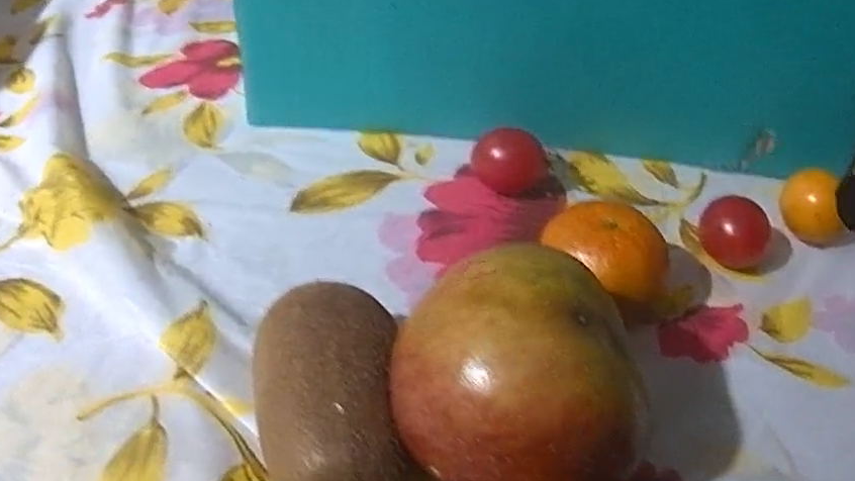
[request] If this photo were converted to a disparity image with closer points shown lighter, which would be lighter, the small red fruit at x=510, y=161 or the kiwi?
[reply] the kiwi
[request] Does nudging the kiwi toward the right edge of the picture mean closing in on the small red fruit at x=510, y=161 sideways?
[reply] yes
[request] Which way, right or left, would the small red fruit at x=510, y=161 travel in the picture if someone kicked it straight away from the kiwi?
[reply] right
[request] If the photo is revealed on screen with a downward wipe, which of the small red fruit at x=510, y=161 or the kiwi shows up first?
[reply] the small red fruit
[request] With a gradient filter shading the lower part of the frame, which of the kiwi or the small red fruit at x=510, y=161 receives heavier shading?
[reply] the kiwi
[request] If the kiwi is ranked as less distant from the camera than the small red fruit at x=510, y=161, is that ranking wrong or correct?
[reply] correct
